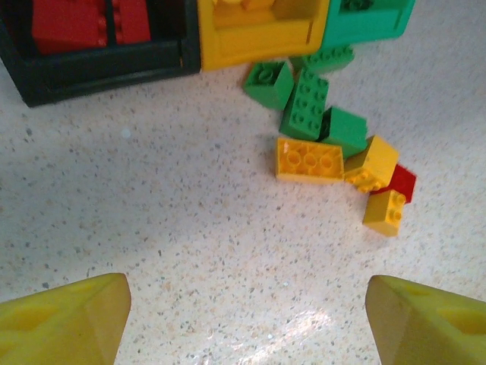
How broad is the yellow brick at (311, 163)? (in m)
0.036 m

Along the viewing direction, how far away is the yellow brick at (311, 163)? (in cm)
25.7 cm

